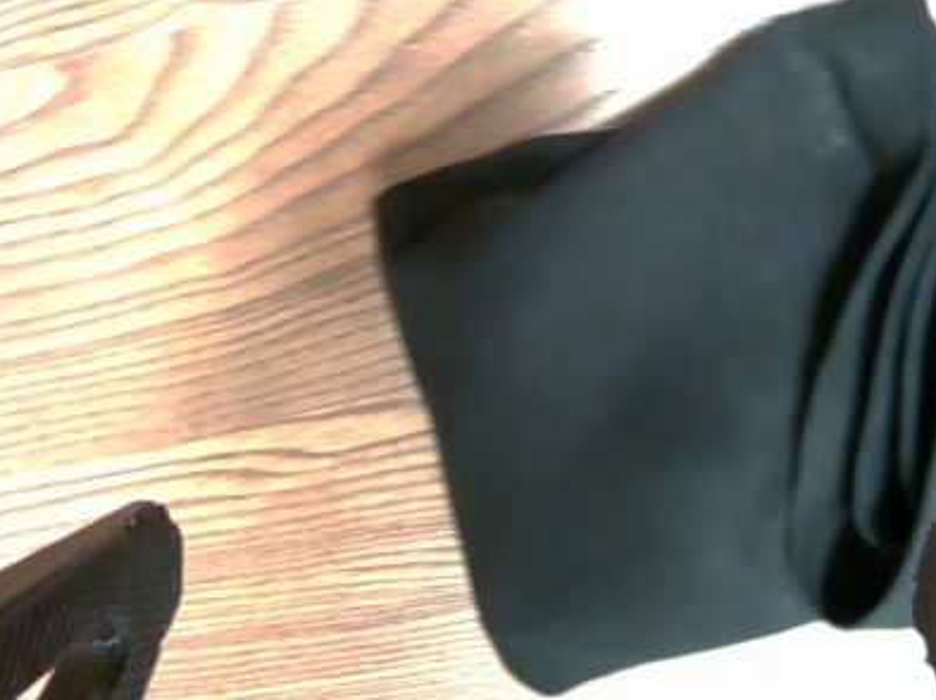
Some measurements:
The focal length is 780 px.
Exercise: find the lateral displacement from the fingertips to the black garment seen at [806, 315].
6.6 cm right
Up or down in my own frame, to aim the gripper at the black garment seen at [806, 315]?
down
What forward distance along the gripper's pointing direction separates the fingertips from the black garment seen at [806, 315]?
10.5 cm
